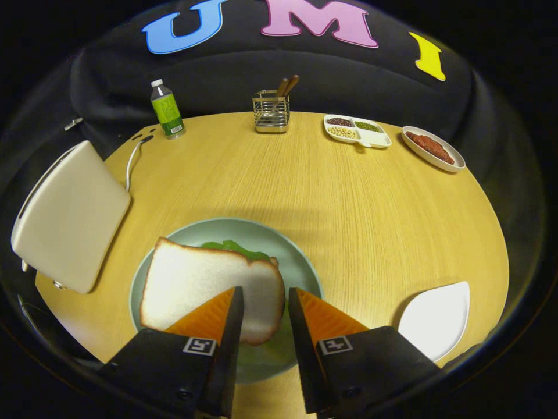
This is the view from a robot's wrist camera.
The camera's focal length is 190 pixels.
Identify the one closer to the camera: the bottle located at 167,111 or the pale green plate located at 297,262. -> Should be the pale green plate.
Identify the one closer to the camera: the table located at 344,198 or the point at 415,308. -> Should be the point at 415,308.
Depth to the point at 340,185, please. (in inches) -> Depth: 11.3 in.
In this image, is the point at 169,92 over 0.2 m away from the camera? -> Yes.
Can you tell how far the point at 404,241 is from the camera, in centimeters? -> It's about 21.5 cm away.
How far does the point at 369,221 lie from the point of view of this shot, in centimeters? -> Somewhere near 24.0 cm.
